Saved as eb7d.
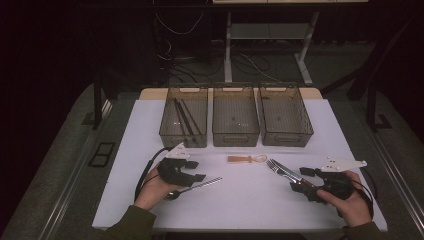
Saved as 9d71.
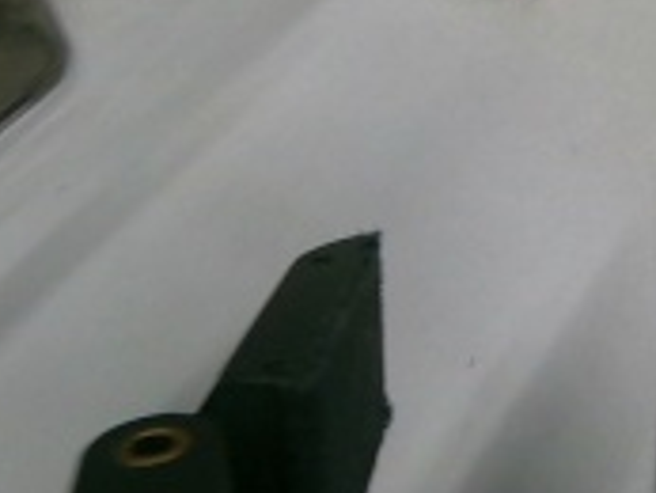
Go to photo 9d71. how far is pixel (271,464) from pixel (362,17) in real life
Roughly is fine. The actual distance between pixel (362,17) and pixel (271,464) is close to 13 centimeters.
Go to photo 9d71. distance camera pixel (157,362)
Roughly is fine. Pixel (157,362) appears at a camera distance of 14 centimeters.
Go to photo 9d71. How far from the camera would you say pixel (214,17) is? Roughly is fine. The depth of pixel (214,17) is 18 centimeters.
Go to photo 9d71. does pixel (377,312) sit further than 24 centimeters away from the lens Nope
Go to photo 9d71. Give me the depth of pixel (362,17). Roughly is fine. From where the picture was taken, pixel (362,17) is about 18 centimeters away.
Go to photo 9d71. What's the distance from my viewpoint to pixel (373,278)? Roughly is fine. The z-distance from the camera to pixel (373,278) is 10 centimeters.
